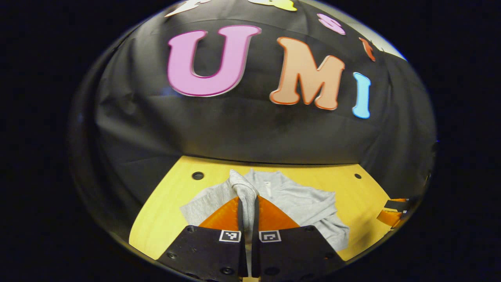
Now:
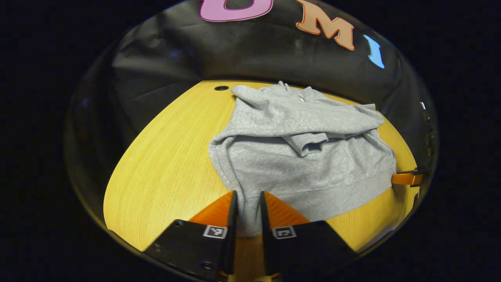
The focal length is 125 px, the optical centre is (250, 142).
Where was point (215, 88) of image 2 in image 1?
[194, 174]
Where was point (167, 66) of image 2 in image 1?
[148, 139]
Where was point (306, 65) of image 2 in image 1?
[279, 145]
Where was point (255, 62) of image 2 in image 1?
[228, 147]
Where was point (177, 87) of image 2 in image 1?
[159, 160]
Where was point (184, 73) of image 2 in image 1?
[163, 147]
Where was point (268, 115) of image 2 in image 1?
hidden
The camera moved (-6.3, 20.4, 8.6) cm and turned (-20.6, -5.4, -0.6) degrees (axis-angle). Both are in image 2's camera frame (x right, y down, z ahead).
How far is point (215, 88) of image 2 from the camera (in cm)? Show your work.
Match in image 1: (194, 174)
Lens distortion: too large to triangulate
Depth by eye: about 41.5 cm
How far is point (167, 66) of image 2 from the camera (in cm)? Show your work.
Match in image 1: (148, 139)
Lens distortion: too large to triangulate
Depth by eye: about 36.3 cm
